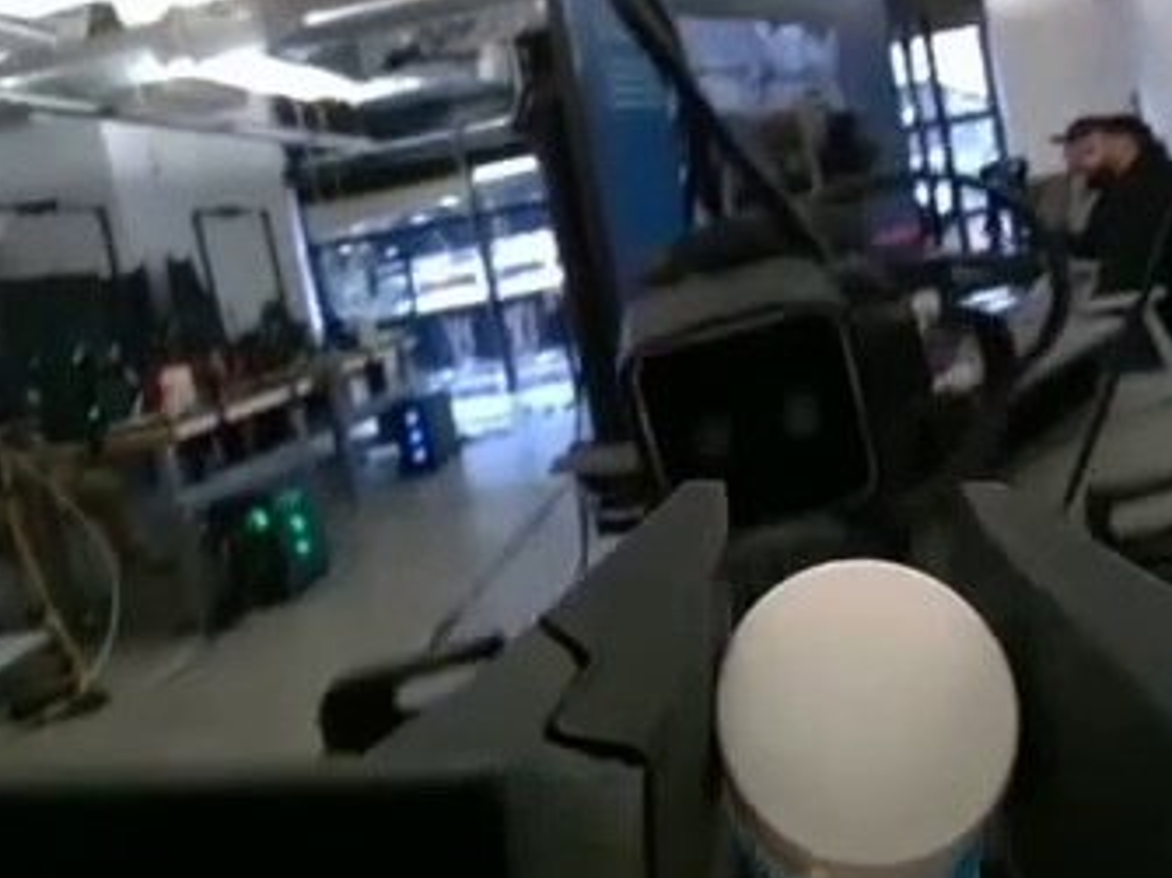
The white cap located at 862,669 has a width of 21 mm.
The camera sees the white cap located at 862,669 at a depth of 81 mm.
